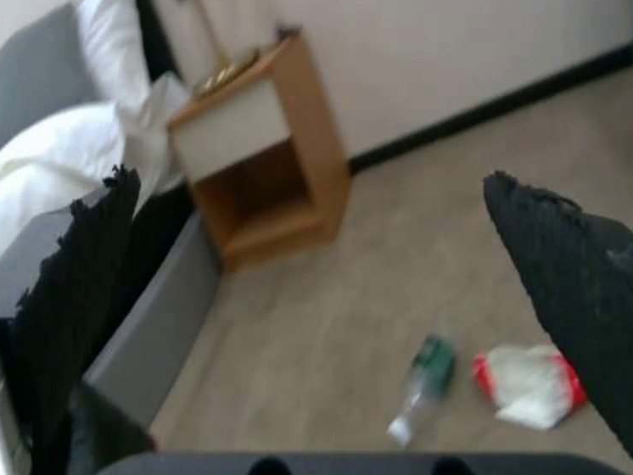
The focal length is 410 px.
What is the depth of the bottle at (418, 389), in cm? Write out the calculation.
Real size ≈ 5.7 cm
Edges: (407, 385), (440, 399)
Apparent size = √((440 − 407)² + (399 − 385)²) = 36 px
Distance = focal length × real size ÷ apparent size = 410 × 5.7 ÷ 36 = 64.9 cm
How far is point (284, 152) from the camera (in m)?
1.46
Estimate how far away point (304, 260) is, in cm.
122.1
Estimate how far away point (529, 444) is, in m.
0.58
